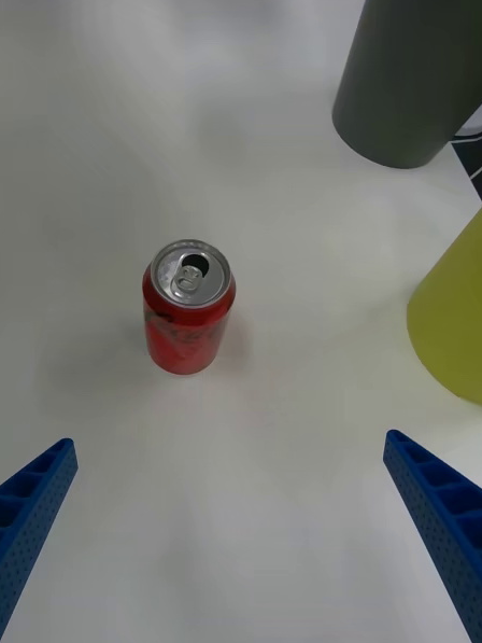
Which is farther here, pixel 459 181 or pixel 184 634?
pixel 459 181

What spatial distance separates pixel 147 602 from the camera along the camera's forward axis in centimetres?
29.3

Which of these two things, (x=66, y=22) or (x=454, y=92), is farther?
(x=66, y=22)

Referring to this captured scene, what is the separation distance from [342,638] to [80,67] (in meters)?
0.67

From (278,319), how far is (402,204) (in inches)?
9.66

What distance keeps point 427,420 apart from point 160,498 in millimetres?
255

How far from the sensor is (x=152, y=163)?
48.6 cm

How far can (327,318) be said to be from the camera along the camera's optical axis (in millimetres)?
435

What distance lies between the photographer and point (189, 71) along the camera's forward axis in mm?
577

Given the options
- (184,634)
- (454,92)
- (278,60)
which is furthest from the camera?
(278,60)

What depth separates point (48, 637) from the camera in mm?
273

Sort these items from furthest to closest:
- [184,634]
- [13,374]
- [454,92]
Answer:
[454,92] → [13,374] → [184,634]

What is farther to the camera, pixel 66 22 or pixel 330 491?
pixel 66 22

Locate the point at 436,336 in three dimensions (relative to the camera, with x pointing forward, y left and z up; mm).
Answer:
(405, -186, -14)

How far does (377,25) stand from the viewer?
45.4 cm

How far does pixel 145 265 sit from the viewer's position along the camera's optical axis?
42.1 centimetres

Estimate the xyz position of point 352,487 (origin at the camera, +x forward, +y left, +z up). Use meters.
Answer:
(0.361, -0.095, -0.142)

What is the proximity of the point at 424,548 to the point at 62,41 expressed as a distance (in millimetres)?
715

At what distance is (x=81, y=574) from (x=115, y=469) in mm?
74

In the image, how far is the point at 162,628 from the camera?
0.29m

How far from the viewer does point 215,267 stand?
0.29 metres

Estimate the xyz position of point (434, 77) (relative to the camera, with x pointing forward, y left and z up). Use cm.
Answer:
(44.6, -20.3, 25.7)

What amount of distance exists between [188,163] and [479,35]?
0.31 metres
